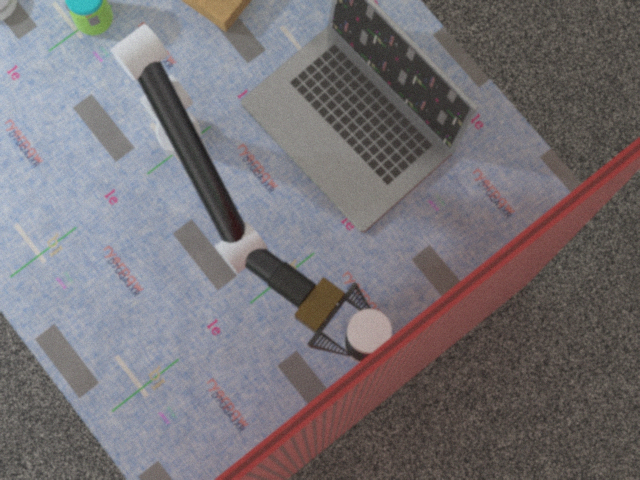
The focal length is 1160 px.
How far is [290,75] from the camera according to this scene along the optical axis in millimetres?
2124

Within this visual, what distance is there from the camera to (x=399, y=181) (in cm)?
208.0

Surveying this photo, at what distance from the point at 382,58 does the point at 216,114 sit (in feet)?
1.053

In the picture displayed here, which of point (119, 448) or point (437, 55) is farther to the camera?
point (437, 55)

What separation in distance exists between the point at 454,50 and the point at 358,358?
0.639 meters

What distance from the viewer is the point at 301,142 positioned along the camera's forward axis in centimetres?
209.6

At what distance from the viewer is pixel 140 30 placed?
1.776 m

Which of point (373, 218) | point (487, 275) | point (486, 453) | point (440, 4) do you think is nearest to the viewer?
point (487, 275)

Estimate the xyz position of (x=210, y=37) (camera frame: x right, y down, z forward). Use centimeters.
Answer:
(-20.3, -37.6, 215.2)

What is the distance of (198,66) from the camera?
2.140 meters

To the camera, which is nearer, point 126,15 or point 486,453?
point 126,15

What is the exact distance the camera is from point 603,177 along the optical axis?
1563 mm

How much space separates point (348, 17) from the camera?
2.046 meters

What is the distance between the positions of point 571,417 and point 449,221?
949 mm

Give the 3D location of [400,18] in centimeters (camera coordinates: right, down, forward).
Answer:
(15.0, -41.3, 216.1)

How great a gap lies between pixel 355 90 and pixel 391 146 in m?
0.125

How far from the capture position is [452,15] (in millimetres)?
3038
